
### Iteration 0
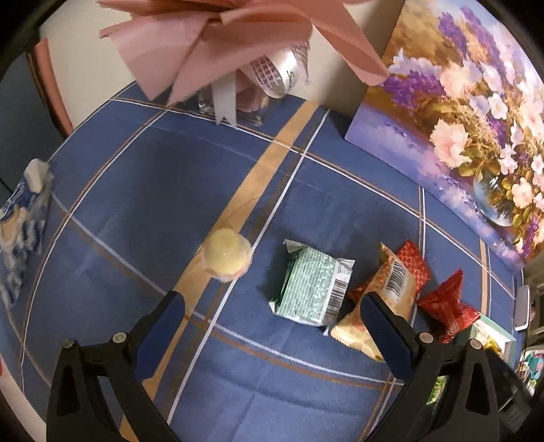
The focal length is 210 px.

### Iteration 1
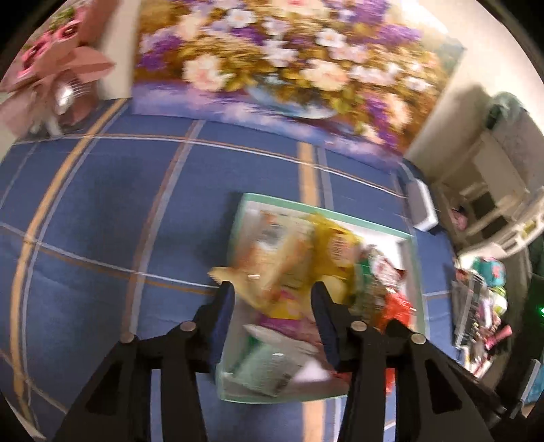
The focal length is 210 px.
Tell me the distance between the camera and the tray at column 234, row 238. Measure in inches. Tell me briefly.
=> 9 in from the camera.
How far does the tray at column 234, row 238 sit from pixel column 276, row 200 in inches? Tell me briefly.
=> 3 in
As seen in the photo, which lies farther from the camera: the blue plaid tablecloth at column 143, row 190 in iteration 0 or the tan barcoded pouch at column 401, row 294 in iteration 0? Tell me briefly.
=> The blue plaid tablecloth is deeper.
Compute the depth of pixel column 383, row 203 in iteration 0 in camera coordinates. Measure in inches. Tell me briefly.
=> Estimated at 10 in.
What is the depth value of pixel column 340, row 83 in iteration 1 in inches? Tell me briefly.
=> About 11 in.
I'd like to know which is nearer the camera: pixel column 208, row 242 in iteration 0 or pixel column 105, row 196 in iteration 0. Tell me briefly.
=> The closer one is pixel column 208, row 242 in iteration 0.
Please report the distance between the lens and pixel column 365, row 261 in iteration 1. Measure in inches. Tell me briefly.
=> I'd say 9 in.
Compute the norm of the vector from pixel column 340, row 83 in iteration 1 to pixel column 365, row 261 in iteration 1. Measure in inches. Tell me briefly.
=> ~12 in
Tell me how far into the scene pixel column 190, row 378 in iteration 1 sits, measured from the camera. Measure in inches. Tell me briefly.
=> I'd estimate 2 in.
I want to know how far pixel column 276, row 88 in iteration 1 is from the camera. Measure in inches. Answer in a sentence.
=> The camera is 12 in from pixel column 276, row 88 in iteration 1.
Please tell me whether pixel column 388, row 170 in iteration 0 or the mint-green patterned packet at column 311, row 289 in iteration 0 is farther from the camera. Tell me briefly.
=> That would be pixel column 388, row 170 in iteration 0.
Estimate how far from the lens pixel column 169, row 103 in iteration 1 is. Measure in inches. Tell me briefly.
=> 12 in.
